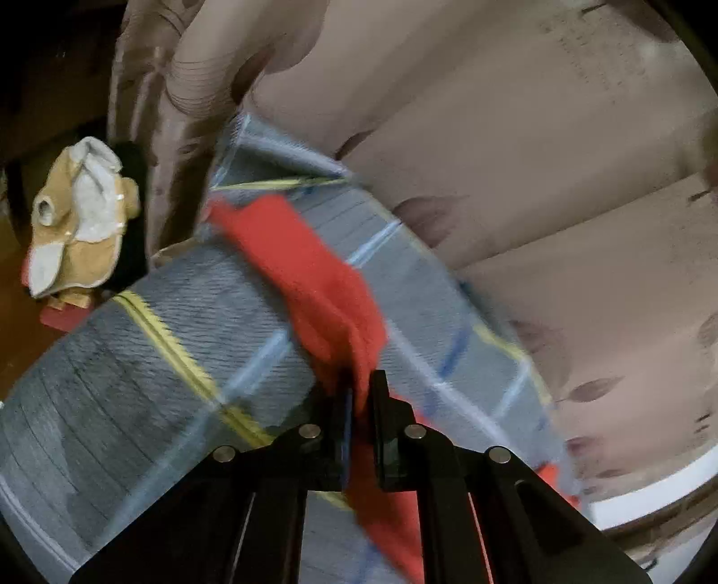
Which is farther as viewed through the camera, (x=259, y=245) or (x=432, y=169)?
(x=432, y=169)

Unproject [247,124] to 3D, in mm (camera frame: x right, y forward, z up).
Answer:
(-99, 192, 157)

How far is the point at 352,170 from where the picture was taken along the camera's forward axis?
235 mm

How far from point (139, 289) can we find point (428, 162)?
0.725 feet

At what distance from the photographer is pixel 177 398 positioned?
0.090 metres

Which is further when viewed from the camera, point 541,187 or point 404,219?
point 404,219

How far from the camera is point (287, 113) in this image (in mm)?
197

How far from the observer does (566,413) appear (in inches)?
12.21

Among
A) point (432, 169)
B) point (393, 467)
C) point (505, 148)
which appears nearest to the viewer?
point (393, 467)

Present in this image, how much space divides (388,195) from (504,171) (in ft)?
0.356

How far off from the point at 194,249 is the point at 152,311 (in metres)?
0.045

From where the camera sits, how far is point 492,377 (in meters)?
0.253

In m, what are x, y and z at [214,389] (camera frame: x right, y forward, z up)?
(-0.062, 0.102, -0.037)

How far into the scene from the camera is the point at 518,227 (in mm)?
207

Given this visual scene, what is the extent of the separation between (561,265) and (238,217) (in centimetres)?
26.7

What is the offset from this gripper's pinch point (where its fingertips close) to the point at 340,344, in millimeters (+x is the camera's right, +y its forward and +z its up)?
(-9, 3, 15)

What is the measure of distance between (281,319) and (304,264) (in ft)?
0.112

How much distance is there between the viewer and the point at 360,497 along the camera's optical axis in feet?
0.370

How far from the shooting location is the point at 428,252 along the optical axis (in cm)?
27.0

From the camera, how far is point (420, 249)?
268 mm

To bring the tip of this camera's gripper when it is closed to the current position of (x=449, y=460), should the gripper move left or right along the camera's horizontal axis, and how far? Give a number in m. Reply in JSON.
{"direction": "right", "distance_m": 0.025}

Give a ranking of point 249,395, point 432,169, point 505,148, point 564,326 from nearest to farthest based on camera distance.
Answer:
point 249,395, point 505,148, point 432,169, point 564,326

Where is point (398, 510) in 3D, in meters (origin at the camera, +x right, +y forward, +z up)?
(0.019, 0.109, -0.103)

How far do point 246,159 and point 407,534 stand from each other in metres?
0.280

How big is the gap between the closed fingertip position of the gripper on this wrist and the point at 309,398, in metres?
0.028

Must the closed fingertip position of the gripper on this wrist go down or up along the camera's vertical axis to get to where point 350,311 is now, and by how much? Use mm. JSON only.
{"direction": "up", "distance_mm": 31}

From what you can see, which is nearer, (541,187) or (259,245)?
(259,245)
